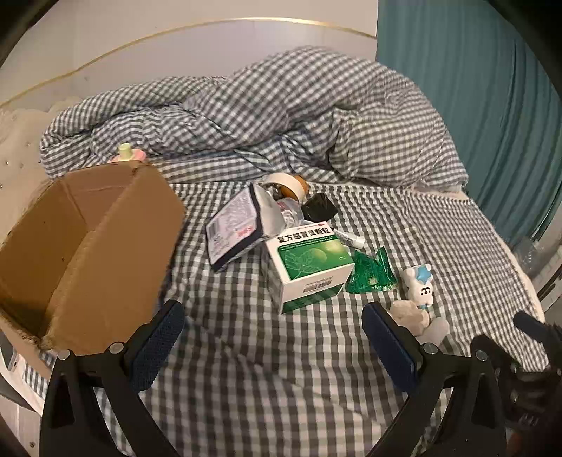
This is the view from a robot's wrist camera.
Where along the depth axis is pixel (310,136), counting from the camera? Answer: approximately 448 millimeters
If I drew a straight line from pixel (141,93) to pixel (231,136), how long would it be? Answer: approximately 294 millimeters
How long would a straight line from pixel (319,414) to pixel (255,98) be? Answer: approximately 515 millimeters
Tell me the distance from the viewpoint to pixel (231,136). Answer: approximately 415 millimeters
